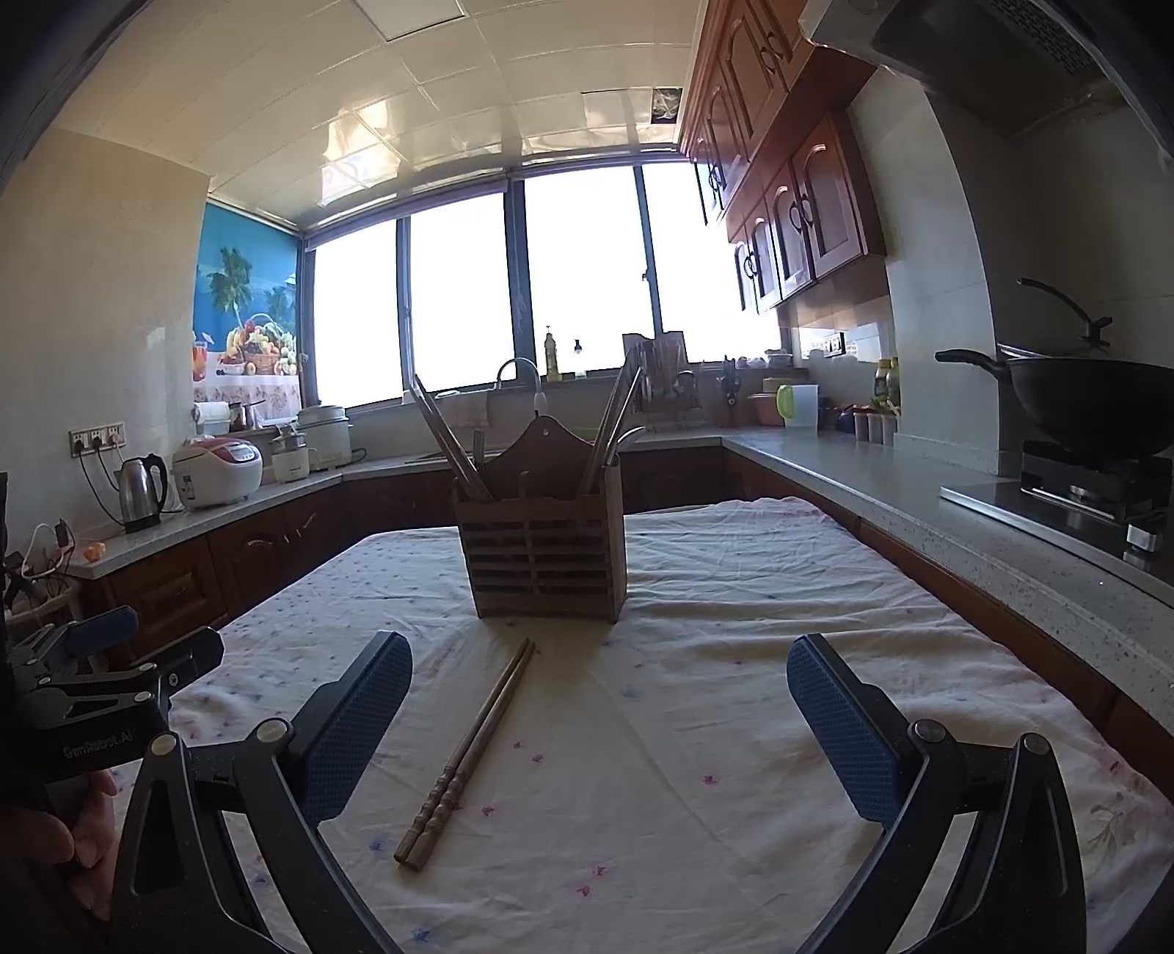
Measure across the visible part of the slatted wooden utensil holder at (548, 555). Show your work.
Real size ≈ 19.0 cm
Edge pixels: (534, 421), (545, 616)
Size in the image = sqrt((545 - 534)^2 + (616 - 421)^2) = 195 px
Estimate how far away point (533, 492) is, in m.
0.40
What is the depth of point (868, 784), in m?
0.06
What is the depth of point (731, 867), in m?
0.14
